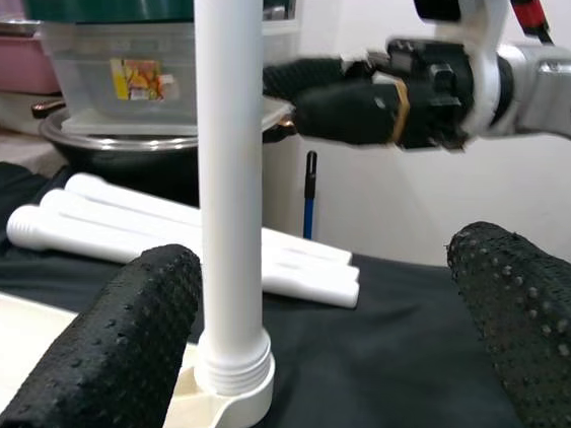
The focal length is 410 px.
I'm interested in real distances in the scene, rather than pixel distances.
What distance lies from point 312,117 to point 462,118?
102 mm

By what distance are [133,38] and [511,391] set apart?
0.624m

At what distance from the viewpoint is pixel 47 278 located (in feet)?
1.377

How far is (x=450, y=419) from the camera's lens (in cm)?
29.2

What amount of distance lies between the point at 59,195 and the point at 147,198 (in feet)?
0.332

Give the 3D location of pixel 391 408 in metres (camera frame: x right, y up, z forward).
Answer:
(0.079, -0.144, 0.301)

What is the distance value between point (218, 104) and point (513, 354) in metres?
0.187

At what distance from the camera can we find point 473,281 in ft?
0.292

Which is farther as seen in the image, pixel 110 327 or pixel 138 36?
pixel 138 36

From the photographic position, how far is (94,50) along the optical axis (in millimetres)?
595

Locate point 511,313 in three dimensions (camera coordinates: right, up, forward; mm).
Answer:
(42, -18, 74)

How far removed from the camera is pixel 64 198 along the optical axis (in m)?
0.500

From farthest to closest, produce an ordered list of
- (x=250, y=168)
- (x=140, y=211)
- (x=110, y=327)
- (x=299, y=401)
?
(x=140, y=211)
(x=299, y=401)
(x=250, y=168)
(x=110, y=327)

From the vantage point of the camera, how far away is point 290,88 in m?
0.270

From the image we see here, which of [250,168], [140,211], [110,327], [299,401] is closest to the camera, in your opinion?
[110,327]

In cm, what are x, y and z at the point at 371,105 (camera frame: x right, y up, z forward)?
(4.4, 5.5, 20.9)

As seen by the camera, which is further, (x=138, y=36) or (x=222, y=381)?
(x=138, y=36)

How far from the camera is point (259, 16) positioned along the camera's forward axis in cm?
21.4

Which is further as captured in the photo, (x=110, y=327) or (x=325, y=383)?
(x=325, y=383)

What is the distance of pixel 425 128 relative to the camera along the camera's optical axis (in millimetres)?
232

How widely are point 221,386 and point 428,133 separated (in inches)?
8.27

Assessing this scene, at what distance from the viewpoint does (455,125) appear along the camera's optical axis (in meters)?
0.243

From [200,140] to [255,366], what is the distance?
15.9cm
